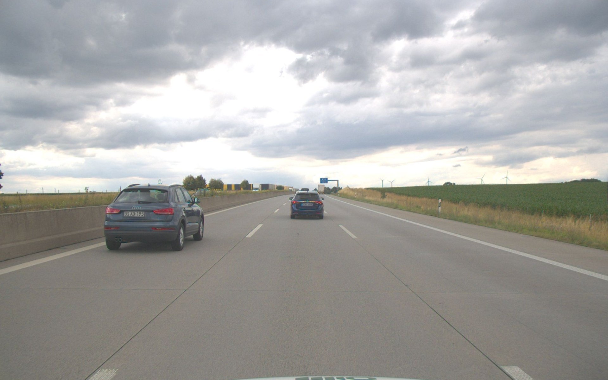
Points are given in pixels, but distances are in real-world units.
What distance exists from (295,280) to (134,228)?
133 inches

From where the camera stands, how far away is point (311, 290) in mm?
7879

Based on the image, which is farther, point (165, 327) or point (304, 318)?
point (304, 318)

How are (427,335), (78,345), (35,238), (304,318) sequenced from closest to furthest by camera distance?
(78,345)
(427,335)
(304,318)
(35,238)

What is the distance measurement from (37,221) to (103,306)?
6615 millimetres

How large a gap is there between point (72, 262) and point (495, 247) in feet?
34.9

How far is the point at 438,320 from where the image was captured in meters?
6.08

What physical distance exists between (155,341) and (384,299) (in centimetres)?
333

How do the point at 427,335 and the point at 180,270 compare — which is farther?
the point at 180,270

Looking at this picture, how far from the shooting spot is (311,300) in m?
7.11

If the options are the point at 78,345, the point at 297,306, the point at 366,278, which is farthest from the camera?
the point at 366,278

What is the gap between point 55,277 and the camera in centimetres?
858

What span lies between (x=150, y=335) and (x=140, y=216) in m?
5.15

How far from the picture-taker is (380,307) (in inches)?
263

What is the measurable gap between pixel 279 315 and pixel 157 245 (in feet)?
15.7

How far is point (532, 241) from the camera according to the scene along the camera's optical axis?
16.2 m

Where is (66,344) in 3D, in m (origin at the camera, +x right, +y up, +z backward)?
(-2.34, -1.44, -4.92)

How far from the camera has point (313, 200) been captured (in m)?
25.1

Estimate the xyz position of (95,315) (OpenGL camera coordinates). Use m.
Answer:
(-2.56, -1.47, -6.13)

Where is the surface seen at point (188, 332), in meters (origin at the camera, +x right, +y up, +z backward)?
(-1.30, -1.49, -5.49)

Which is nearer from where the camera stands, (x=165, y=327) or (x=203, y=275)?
(x=165, y=327)

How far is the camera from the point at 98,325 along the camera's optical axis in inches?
221

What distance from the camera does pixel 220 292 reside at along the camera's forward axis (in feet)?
25.0
